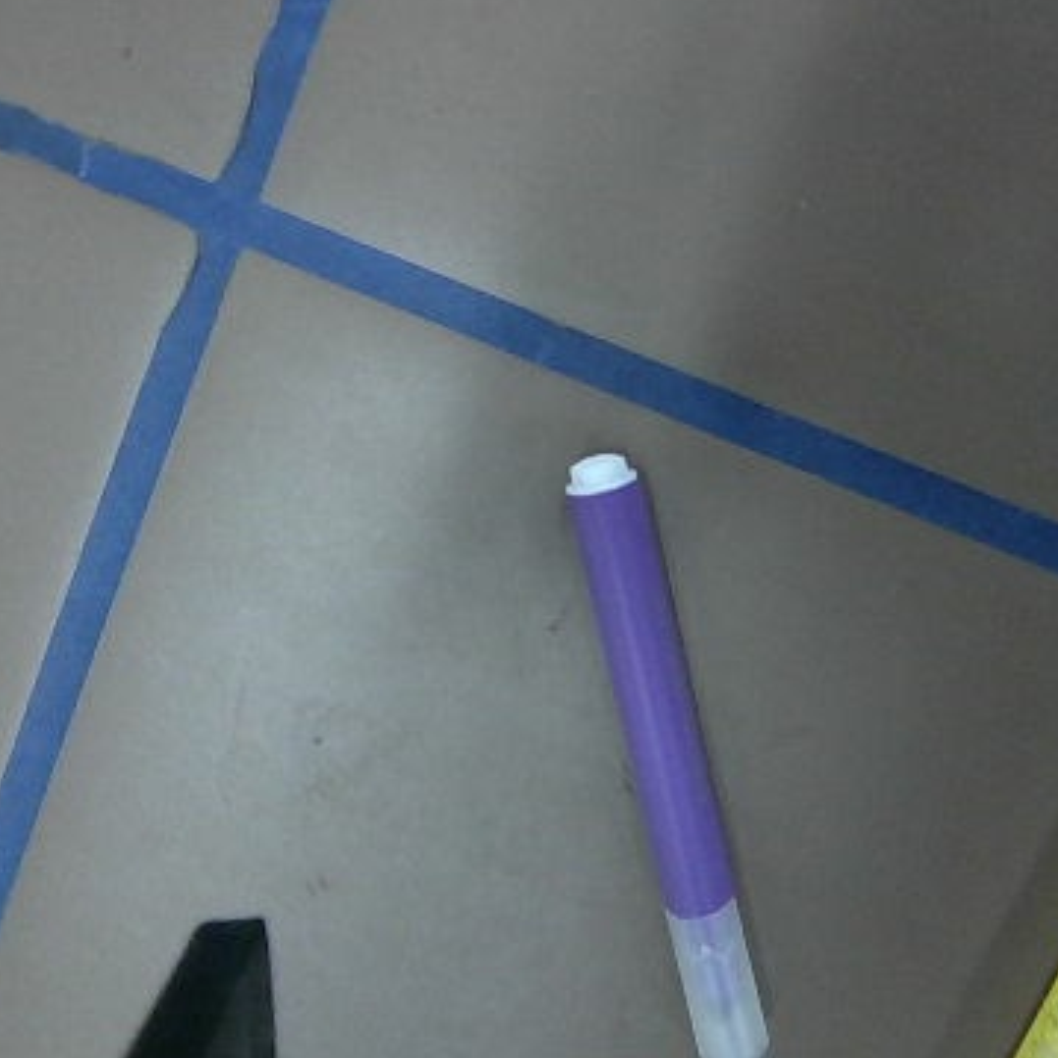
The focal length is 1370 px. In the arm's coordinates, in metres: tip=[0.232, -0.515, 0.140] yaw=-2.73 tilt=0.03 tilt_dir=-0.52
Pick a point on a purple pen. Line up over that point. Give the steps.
Purple pen: pixel (661, 752)
Spot straight below the gripper: (652, 690)
Error right in the picture ~ 0.002 m
Error up in the picture ~ -0.013 m
Picture right, in the arm's axes = (cos(yaw), sin(yaw)) = (cos(-2.73), sin(-2.73)) = (-0.916, -0.400)
Picture up, in the arm's axes = (-sin(yaw), cos(yaw)) = (0.400, -0.916)
Move = error right * picture right + error up * picture up = 0.002 * (-0.916, -0.400) + (-0.013) * (0.400, -0.916) = (-0.007, 0.011) m
Goal = tip + move = (0.232, -0.515) + (-0.007, 0.011) = (0.225, -0.504) m
Length of the move = sqrt((-0.007)**2 + 0.011**2) = 0.013 m
Lined up before moving (within 0.02 m)? 0.013 < 0.02, so yes
